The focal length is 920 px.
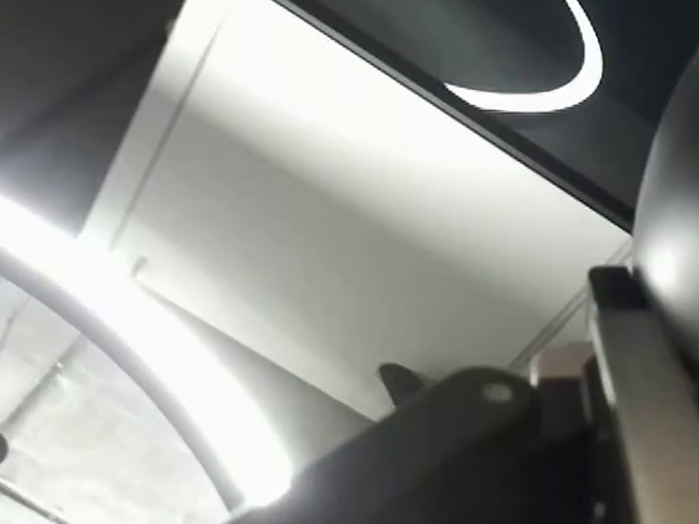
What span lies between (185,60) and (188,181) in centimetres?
39.2

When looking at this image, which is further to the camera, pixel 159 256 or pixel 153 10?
pixel 153 10

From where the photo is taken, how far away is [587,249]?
238.0cm

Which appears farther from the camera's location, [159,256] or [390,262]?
[159,256]

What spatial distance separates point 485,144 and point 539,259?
1.182 feet

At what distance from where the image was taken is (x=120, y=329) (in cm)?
212.1

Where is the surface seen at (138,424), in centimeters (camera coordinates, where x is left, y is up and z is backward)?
(61.9, -48.2, -291.3)

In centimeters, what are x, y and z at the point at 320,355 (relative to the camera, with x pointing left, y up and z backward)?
(8.3, -29.4, -296.9)

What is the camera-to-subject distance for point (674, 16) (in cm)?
318.8

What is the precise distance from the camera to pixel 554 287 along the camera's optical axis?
2.480 m

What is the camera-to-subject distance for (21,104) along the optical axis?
333.0cm

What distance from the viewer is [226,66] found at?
2.528 metres

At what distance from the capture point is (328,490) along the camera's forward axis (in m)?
0.100

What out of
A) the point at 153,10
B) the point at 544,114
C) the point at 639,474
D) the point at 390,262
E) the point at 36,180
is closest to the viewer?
the point at 639,474

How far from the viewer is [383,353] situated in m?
2.860

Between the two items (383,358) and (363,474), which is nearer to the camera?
(363,474)

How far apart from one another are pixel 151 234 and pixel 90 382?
475 mm

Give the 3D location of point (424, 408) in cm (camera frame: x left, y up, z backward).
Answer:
(-0.9, -1.8, -11.4)

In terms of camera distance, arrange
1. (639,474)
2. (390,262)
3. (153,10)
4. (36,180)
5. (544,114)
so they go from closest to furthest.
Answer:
(639,474) → (390,262) → (544,114) → (36,180) → (153,10)

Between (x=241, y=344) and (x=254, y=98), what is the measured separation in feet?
2.940

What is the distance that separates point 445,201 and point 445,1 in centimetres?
137.9

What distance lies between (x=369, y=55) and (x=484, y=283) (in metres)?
0.710

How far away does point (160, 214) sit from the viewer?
290.8cm
